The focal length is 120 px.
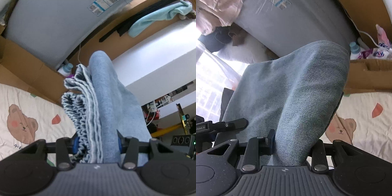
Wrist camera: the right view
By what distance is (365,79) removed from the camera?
1.704ft

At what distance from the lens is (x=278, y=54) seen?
790 millimetres

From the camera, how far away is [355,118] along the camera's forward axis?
22.59 inches

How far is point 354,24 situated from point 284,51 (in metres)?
0.49

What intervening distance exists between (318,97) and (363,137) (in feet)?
1.76

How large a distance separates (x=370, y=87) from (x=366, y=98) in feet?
0.20

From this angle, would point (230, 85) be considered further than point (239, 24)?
Yes

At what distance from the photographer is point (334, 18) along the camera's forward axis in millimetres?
491

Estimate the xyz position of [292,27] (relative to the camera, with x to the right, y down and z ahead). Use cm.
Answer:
(-0.4, -33.7, 51.4)

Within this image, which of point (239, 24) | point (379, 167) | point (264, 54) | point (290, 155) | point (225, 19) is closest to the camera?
point (379, 167)

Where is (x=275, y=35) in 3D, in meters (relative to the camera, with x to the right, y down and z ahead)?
(-0.100, -0.347, 0.606)

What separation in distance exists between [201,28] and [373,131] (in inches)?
43.73

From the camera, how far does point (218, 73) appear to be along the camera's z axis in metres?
0.81

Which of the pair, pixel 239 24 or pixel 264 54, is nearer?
pixel 239 24

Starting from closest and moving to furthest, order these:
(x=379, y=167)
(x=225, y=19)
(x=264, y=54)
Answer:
(x=379, y=167) < (x=225, y=19) < (x=264, y=54)

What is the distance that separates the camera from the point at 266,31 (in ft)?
1.94

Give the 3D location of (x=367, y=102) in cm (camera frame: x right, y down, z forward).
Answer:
(39.0, 1.8, 55.9)

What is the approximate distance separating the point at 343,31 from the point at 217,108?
1.04 metres

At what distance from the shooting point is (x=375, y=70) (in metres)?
0.45

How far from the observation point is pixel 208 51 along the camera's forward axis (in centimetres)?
70.3

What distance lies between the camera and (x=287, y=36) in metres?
0.59

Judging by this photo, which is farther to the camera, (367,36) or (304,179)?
(367,36)

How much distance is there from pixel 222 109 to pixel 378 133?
40.64 inches
